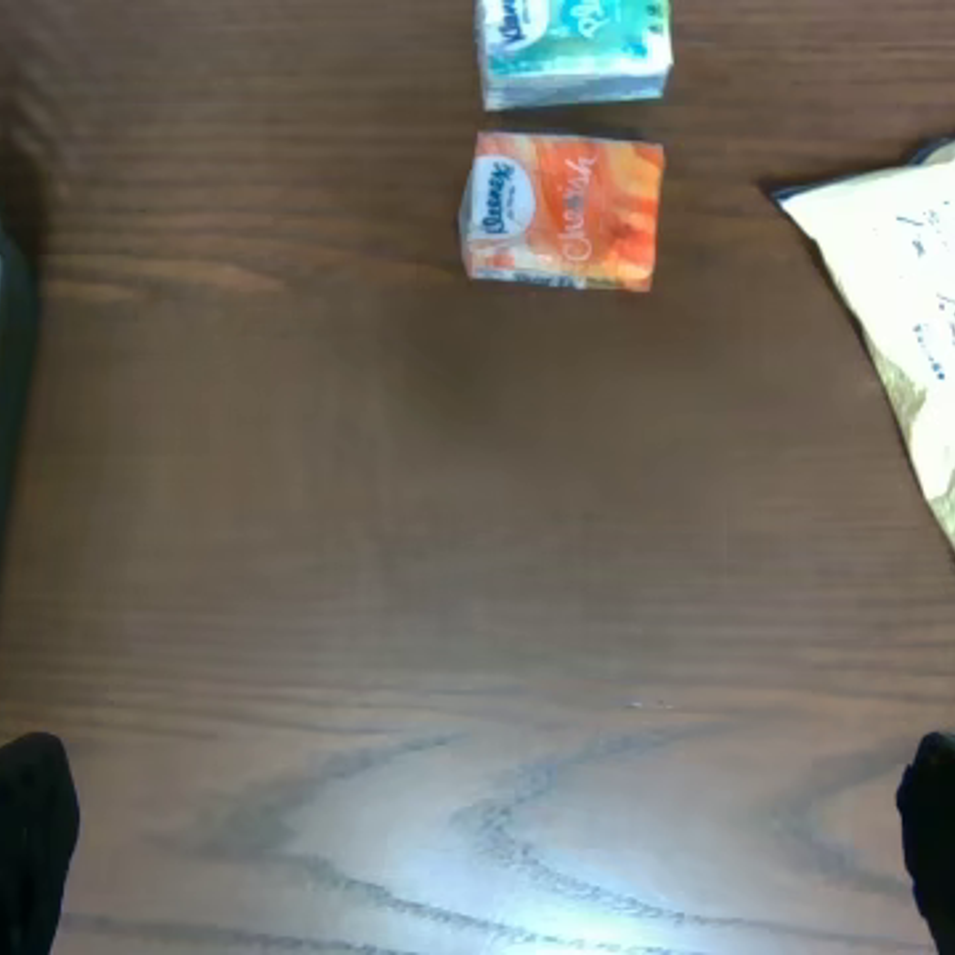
Let me know the depth of the orange pack. (in cm)
32.9
How wide does the hand have to open to take the orange pack? (in cm)
7.3
What's the spatial distance between the orange pack seen at column 563, row 189 and the small teal-green packet seen at column 569, row 51? (in cm)
5.6
